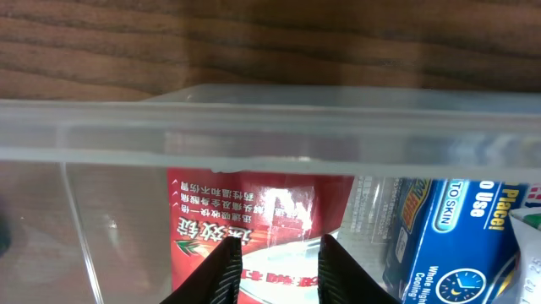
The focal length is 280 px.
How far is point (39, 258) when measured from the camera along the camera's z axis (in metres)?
0.17

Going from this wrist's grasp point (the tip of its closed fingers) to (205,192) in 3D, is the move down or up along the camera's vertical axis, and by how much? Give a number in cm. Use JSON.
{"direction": "up", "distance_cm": 1.9}

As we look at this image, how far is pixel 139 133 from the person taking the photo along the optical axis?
135 mm

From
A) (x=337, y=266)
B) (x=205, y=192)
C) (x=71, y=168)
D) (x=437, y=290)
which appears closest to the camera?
(x=337, y=266)

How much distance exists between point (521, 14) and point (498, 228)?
84mm

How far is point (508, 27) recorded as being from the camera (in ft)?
0.35

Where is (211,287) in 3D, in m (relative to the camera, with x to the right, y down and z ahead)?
(-0.014, 0.030, 0.061)

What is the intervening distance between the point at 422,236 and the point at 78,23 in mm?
174

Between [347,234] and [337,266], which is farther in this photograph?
[347,234]

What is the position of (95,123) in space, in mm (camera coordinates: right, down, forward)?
(-89, -15, 137)

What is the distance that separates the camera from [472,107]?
4.57 inches

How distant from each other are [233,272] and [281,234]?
25 mm

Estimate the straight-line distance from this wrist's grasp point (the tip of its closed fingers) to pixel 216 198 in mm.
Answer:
26

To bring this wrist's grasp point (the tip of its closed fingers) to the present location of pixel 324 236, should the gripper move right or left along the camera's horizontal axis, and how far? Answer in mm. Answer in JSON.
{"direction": "right", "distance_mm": 18}

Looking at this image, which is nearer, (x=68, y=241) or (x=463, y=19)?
(x=463, y=19)

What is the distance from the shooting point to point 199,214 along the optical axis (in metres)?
0.10

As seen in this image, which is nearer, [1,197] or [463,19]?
[463,19]

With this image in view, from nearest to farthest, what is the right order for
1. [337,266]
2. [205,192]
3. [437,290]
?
[337,266] → [205,192] → [437,290]

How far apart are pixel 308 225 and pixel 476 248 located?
7.2 centimetres

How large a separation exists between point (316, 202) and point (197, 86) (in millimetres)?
75

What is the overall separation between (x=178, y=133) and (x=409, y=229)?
0.375 ft

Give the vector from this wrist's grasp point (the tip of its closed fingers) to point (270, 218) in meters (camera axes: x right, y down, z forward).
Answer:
(0.000, -0.010, 0.005)

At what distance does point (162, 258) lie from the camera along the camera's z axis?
16.6cm

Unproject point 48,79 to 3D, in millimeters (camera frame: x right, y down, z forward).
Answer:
(-108, -35, 131)

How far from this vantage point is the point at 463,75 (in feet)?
0.38

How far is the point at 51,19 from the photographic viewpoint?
12.1 centimetres

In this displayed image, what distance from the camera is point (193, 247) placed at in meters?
0.11
